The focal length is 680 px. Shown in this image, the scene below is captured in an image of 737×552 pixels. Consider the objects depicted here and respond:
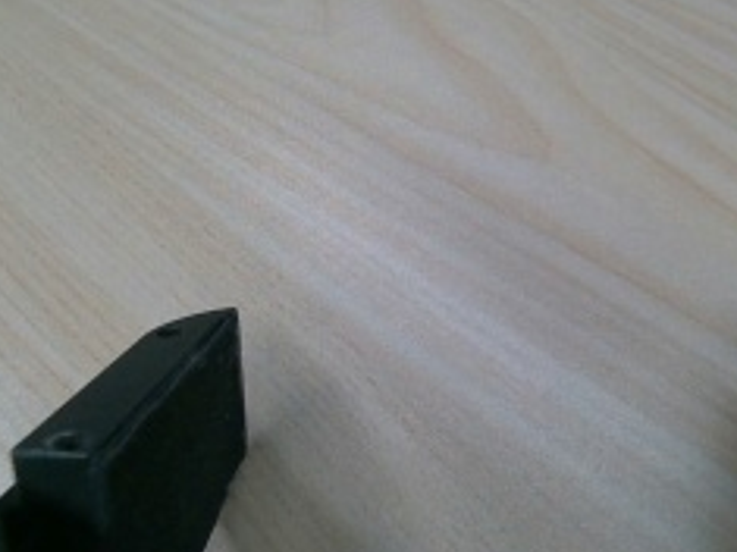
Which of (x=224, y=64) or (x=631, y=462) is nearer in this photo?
(x=631, y=462)

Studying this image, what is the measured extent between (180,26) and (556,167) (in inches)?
3.50

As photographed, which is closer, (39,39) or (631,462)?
(631,462)

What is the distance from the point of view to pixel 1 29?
0.529 feet

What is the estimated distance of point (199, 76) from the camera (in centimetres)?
14.8

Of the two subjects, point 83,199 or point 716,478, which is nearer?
point 716,478

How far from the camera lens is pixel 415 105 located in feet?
0.457

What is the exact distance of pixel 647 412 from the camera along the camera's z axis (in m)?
0.103

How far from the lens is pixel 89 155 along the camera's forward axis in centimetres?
14.0

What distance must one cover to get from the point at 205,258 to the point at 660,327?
3.17 inches

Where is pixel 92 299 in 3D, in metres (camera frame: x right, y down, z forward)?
(-0.048, 0.004, 0.124)

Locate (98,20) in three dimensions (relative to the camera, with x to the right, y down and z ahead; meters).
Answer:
(-0.059, -0.057, 0.160)

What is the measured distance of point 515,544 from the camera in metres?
0.096

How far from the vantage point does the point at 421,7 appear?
0.153 meters

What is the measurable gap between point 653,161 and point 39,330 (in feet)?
0.378

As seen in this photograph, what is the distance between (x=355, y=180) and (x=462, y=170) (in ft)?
0.067

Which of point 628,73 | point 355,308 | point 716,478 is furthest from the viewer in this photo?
point 628,73

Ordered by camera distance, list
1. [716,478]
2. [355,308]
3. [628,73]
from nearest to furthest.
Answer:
[716,478] → [355,308] → [628,73]

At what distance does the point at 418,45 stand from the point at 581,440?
3.56 inches

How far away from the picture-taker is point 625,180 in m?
0.126

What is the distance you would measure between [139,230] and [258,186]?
0.91 inches

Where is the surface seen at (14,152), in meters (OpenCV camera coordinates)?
(-0.069, -0.024, 0.143)

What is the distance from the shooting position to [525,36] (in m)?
0.147
